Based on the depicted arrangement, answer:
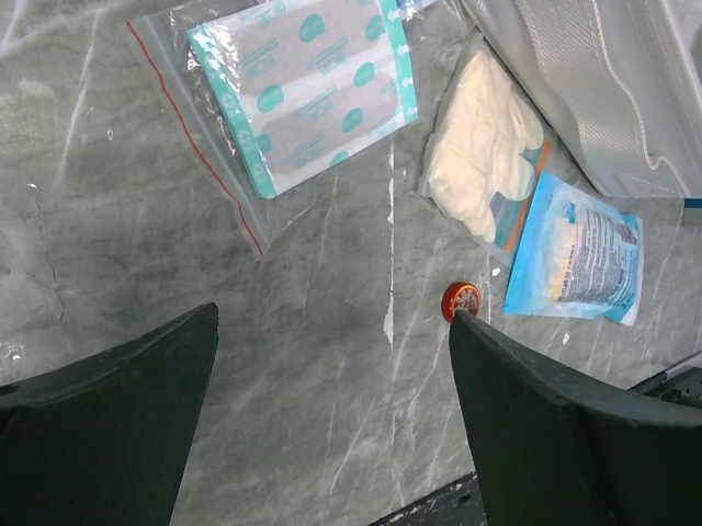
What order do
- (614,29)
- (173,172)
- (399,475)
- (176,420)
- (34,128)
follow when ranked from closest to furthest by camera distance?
(176,420) → (34,128) → (173,172) → (614,29) → (399,475)

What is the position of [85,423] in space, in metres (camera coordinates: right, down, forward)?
(-0.047, 0.028, 0.076)

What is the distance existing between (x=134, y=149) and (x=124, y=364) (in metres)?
0.091

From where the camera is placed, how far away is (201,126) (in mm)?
161

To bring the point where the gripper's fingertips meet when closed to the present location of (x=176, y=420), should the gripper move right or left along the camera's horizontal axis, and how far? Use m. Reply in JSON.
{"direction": "left", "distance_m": 0.041}

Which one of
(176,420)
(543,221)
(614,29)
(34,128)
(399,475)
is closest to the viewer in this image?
(176,420)

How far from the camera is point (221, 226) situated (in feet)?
0.566

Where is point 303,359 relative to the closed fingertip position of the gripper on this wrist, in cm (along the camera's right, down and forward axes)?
(-1.6, 2.7, 5.2)

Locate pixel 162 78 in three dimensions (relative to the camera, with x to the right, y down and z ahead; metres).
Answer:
(-0.066, -0.067, 0.151)

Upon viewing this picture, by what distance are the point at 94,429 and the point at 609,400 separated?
0.092m

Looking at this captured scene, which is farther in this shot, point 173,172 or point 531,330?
point 531,330

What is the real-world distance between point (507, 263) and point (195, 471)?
21.2 centimetres

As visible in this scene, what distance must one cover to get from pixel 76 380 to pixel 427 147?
0.188m

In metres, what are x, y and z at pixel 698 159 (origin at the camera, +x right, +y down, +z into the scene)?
(0.199, -0.061, 0.242)

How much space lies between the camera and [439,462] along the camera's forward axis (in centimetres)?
26.5

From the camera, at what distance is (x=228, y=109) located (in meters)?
0.157

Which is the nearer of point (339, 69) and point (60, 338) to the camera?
point (60, 338)

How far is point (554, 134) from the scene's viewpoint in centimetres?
28.5

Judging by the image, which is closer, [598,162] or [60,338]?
[60,338]

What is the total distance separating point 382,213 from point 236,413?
0.381 feet

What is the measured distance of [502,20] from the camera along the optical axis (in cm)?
21.9

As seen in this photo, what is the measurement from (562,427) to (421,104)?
18.5 centimetres

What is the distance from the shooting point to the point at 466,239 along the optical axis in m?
0.252

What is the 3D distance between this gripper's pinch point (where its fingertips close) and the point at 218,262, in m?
0.056

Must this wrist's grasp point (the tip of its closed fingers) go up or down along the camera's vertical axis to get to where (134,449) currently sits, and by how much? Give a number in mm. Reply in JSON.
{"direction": "down", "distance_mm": 23}

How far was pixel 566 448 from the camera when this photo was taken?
69mm

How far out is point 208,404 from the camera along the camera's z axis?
0.179 m
